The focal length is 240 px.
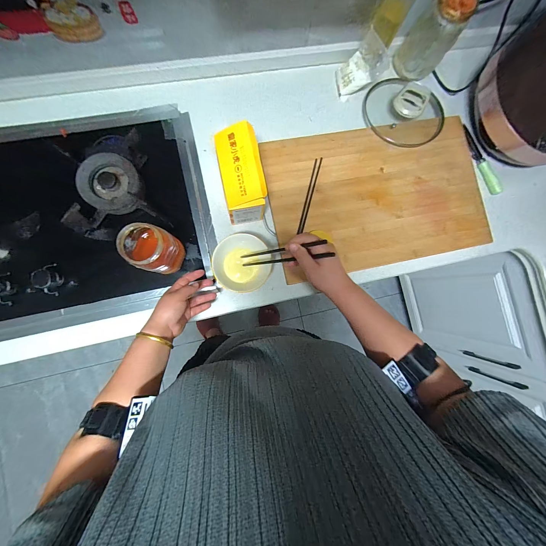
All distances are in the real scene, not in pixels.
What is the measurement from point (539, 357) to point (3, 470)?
91.62 inches

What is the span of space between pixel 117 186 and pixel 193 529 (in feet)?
1.901

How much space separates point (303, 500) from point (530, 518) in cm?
13.8

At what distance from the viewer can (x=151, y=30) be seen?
0.497 m

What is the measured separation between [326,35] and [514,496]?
831 millimetres

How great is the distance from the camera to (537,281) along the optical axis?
0.687m

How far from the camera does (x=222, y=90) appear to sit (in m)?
0.606

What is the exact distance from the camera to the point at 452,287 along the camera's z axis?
101.7 centimetres

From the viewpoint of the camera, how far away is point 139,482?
8.08 inches

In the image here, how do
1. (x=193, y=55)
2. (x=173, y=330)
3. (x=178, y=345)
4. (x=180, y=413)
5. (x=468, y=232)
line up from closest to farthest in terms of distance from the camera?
1. (x=180, y=413)
2. (x=173, y=330)
3. (x=193, y=55)
4. (x=468, y=232)
5. (x=178, y=345)

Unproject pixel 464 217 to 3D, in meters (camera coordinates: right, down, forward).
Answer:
(0.493, -0.144, 0.629)

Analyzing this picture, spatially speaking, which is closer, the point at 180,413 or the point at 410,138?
the point at 180,413

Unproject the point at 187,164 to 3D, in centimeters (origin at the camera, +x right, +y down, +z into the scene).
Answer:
(-20.4, -25.7, 58.0)

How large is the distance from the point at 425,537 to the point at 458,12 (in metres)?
0.840

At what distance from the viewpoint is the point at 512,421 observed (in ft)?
0.732

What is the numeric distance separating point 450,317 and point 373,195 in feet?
2.555

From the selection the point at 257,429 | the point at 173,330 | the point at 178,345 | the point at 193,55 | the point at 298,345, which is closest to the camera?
the point at 257,429

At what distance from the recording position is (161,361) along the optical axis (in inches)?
15.44

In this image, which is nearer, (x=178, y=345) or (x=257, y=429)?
(x=257, y=429)

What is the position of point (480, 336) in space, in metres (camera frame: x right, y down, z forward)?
(0.782, 0.238, 0.920)

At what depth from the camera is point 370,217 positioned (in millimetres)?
600

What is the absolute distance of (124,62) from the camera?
0.545 m

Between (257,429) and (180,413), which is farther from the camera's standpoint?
(180,413)
